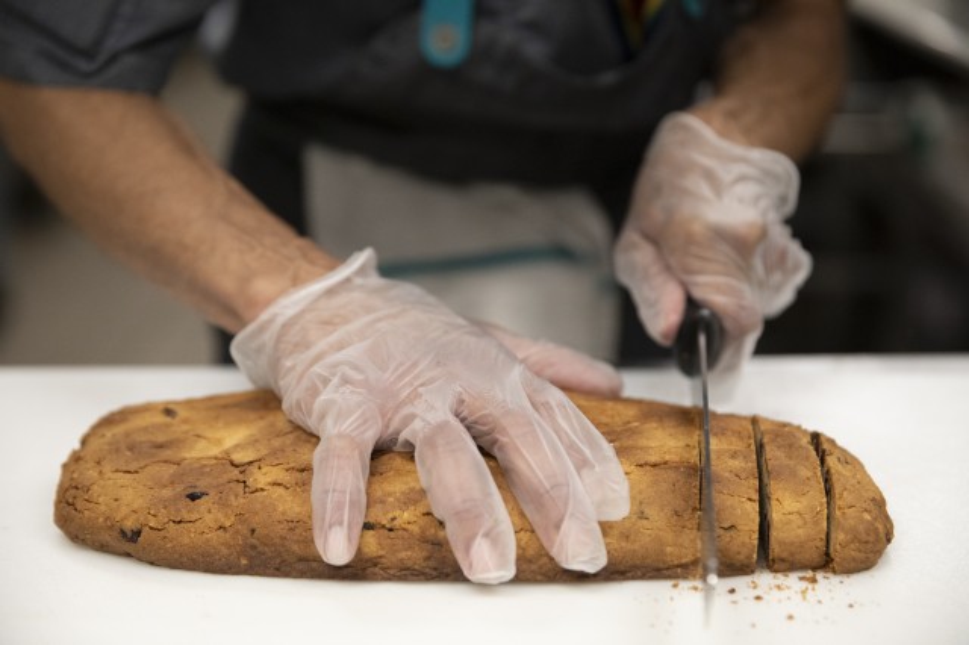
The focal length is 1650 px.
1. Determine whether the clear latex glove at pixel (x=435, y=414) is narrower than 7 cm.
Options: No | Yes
No
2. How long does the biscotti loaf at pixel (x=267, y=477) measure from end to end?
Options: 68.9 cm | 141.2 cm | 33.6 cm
33.6 cm
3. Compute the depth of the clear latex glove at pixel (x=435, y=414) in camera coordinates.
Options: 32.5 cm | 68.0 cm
68.0 cm
